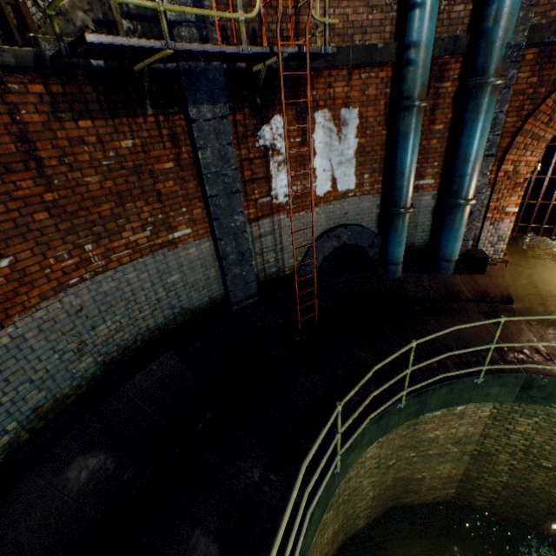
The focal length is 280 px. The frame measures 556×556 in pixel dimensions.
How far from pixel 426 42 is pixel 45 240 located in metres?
6.50

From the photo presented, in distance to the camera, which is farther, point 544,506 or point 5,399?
point 544,506

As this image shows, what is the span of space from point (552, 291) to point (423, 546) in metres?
8.65

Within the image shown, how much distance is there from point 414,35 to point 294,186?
3.13 metres

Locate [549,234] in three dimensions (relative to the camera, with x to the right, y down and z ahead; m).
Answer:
(8.39, -1.36, 8.59)

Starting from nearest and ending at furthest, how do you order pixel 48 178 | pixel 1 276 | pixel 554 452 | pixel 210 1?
pixel 1 276
pixel 48 178
pixel 210 1
pixel 554 452

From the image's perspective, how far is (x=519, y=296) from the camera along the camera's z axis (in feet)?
20.6

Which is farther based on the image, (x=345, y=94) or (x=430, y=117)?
(x=430, y=117)

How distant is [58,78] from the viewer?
3.20 meters

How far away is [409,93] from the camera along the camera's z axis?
505 cm

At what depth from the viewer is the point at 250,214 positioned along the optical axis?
18.4 feet

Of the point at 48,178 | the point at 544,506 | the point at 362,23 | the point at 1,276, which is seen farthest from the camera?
the point at 544,506

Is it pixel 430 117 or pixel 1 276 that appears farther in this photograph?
pixel 430 117

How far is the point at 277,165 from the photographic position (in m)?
5.48

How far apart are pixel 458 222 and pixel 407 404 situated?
13.6 feet

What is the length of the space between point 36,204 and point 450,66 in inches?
284

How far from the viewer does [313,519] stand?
330cm

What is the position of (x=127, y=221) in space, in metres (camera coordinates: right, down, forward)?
(-2.26, -0.84, 4.17)

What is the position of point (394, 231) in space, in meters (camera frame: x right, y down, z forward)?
(2.66, -1.06, 6.34)

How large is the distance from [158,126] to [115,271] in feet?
7.40

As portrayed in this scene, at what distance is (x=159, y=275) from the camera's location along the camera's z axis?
15.7 ft

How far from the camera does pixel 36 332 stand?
351 cm

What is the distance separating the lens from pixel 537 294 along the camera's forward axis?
250 inches
